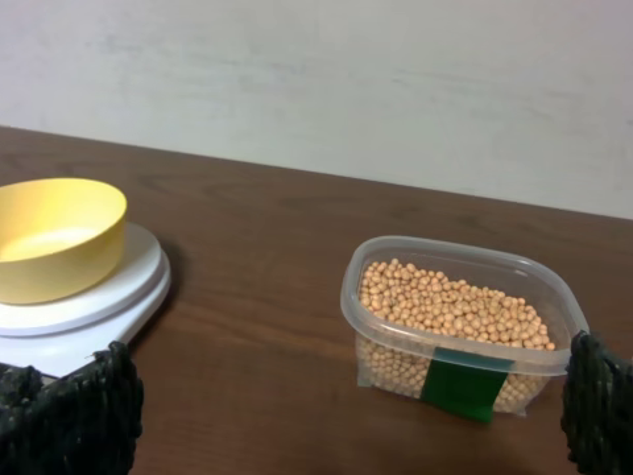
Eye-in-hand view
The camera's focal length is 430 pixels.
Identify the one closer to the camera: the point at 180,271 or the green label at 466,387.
green label at 466,387

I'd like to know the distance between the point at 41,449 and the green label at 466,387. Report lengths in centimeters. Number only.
24.4

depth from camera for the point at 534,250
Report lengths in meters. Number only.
0.468

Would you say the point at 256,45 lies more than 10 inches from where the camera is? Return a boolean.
True

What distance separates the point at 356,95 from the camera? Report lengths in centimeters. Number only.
55.9

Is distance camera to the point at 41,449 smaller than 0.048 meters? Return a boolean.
False

